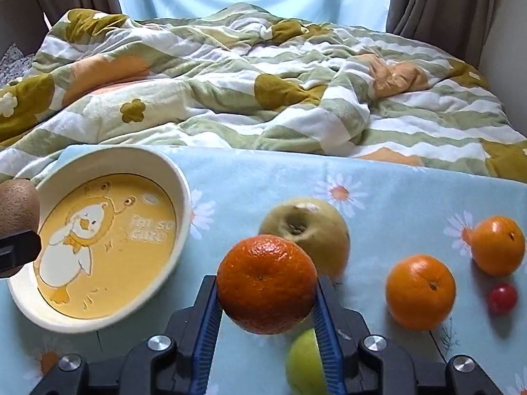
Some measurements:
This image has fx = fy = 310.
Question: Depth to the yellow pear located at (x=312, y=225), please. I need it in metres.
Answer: ~0.202 m

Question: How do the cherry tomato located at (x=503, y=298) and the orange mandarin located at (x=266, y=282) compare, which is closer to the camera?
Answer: The orange mandarin

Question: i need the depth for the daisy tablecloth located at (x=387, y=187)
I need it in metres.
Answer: ~0.299 m

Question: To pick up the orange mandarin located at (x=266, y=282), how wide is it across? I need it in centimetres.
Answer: ~3.5 cm

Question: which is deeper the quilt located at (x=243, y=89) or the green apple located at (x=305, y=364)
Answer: The quilt

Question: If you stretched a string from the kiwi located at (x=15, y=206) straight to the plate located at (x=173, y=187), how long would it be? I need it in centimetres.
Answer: ~15.4 cm

